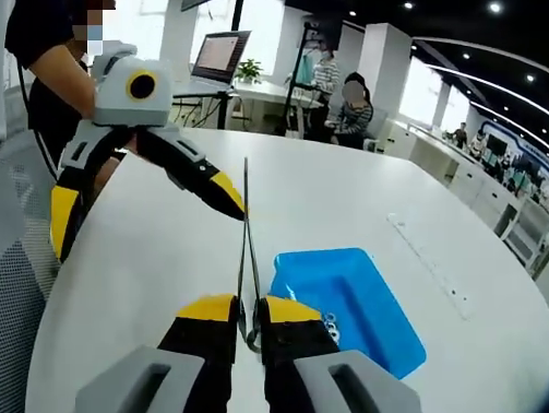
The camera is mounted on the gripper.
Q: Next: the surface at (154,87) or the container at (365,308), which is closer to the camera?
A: The surface at (154,87)
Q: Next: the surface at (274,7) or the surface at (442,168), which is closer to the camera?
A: The surface at (442,168)
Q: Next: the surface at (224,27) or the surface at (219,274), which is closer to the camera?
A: The surface at (219,274)
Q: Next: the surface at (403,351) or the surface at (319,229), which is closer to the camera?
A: The surface at (403,351)
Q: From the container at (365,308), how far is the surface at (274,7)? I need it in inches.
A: 186.8 in
